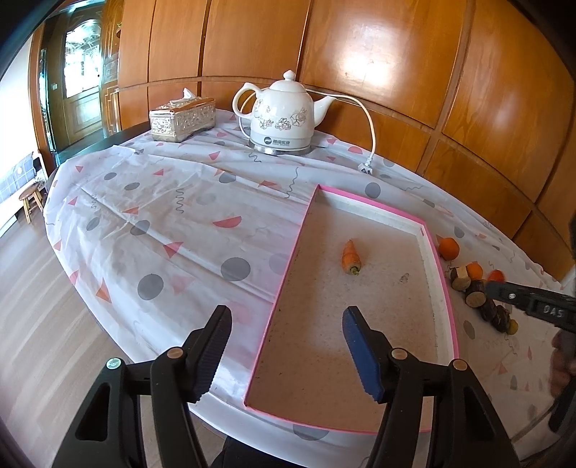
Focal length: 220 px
between the spot at pixel (x=324, y=291) and the spot at pixel (x=231, y=156) which is further from camera
=> The spot at pixel (x=231, y=156)
camera to the spot at pixel (x=184, y=255) longer than camera to the spot at pixel (x=333, y=66)? Return a boolean.
=> False
At what distance from the camera does the spot at pixel (x=199, y=142) appear?
=> 0.469 metres
In this picture, how far from the camera is the spot at pixel (x=396, y=377)?
=> 0.063 metres
Where along the depth axis is the spot at pixel (x=242, y=348), counting from the camera?
=> 0.173 metres
Please compute the straight-line distance between the spot at pixel (x=396, y=377) and the spot at pixel (x=199, y=142).
=> 0.572 metres
Between the spot at pixel (x=231, y=156) and the spot at pixel (x=184, y=255), what's the distance?
=> 0.276 metres
